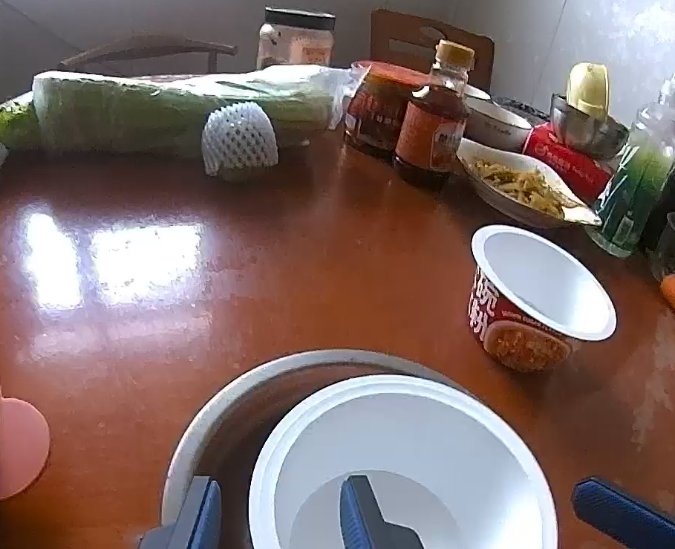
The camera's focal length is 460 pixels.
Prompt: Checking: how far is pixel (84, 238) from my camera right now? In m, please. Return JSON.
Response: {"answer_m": 0.289}

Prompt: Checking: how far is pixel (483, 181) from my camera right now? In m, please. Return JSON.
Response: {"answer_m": 0.428}

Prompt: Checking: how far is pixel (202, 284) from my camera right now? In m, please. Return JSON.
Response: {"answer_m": 0.274}

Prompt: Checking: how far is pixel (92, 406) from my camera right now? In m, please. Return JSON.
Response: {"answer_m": 0.189}

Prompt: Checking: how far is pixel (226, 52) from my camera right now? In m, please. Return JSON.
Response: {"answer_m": 1.173}

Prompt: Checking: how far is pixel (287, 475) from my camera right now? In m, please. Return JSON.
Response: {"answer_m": 0.141}

